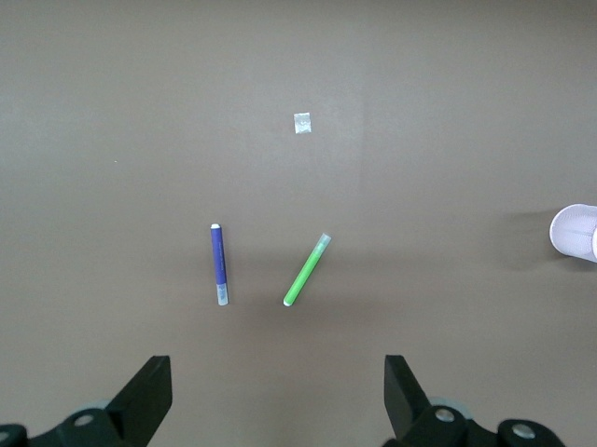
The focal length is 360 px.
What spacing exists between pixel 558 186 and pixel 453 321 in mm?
262

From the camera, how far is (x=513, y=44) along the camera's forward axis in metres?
0.519

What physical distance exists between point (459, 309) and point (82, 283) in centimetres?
62.6

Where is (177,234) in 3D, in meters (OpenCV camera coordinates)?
(-0.200, 0.011, 0.585)

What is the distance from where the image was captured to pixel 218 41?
21.17 inches

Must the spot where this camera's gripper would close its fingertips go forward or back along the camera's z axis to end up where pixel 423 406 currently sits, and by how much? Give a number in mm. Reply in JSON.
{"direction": "back", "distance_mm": 51}

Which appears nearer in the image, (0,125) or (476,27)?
(476,27)

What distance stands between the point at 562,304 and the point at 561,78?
34.6cm

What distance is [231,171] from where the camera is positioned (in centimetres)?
56.6

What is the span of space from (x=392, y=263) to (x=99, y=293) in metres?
0.490

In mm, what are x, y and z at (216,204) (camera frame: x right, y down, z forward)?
(-134, -37, 575)

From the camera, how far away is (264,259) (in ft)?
1.917

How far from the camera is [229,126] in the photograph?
1.823 feet

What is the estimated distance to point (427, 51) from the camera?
526 millimetres

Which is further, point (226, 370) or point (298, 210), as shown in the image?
point (226, 370)

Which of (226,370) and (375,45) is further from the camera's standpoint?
(226,370)

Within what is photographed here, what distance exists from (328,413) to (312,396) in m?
0.042

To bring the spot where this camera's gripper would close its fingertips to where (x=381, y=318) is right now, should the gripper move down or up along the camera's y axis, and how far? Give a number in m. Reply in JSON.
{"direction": "down", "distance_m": 0.086}

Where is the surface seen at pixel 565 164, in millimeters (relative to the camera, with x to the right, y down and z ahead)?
(399, -95, 540)

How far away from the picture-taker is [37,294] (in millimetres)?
612

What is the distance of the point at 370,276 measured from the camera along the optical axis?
58.0cm

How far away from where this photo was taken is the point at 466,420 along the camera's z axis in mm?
102

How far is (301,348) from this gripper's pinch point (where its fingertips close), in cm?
46.1

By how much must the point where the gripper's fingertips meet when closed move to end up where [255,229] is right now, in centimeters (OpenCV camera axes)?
(-6.3, -5.9, 41.3)

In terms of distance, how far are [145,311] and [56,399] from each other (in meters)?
0.241
